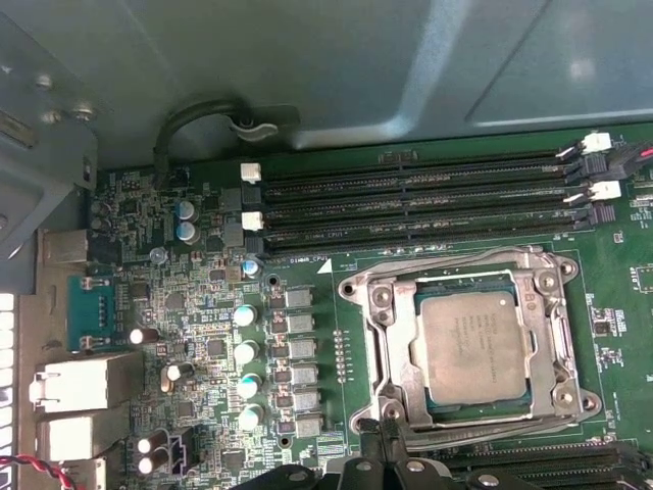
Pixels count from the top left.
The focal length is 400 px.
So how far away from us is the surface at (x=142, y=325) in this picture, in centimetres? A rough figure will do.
17 cm
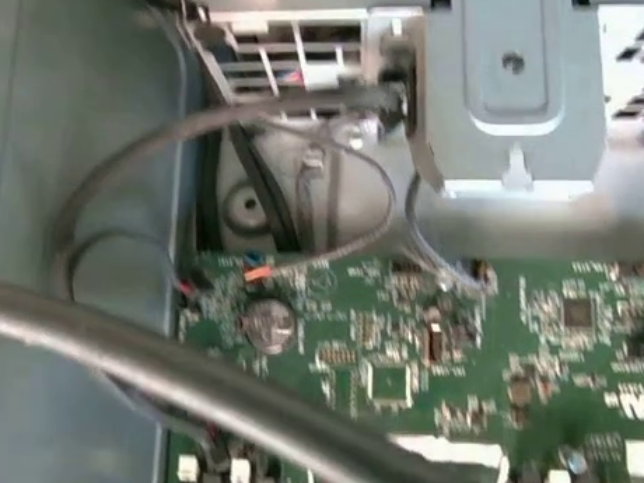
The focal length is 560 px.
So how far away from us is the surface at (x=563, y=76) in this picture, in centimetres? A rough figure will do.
15 cm
